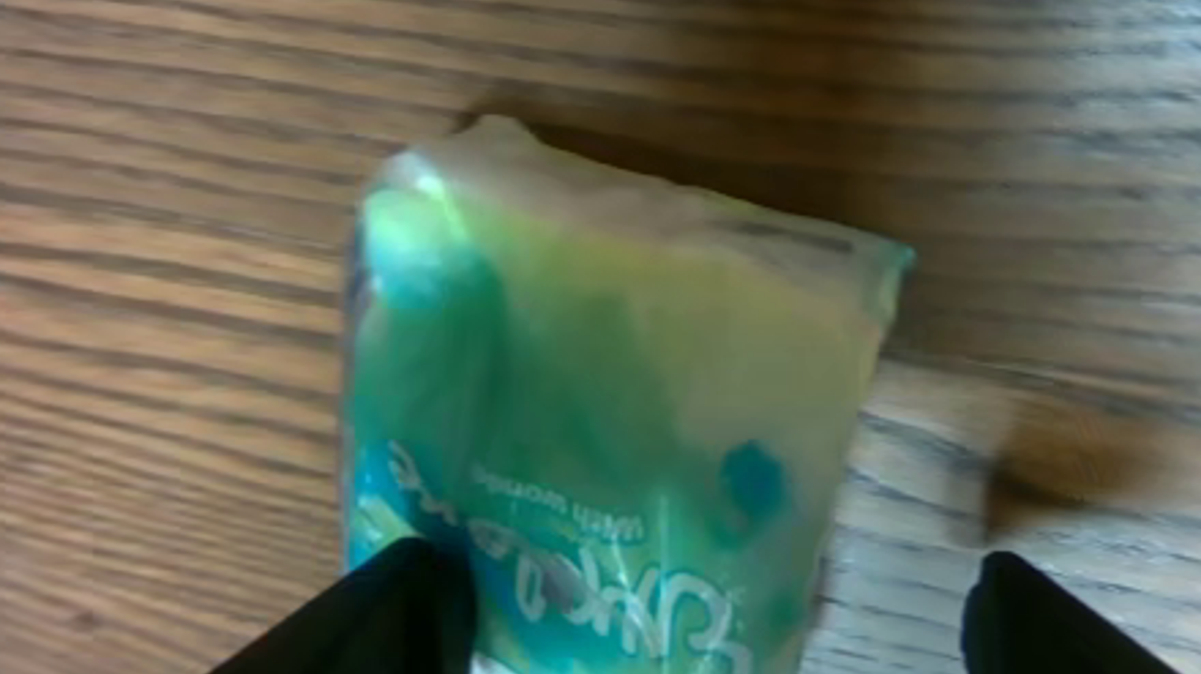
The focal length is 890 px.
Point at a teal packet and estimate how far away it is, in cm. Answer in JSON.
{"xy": [615, 328], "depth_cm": 8.0}
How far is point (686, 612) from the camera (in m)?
0.083
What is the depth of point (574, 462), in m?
0.083
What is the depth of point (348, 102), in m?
0.108
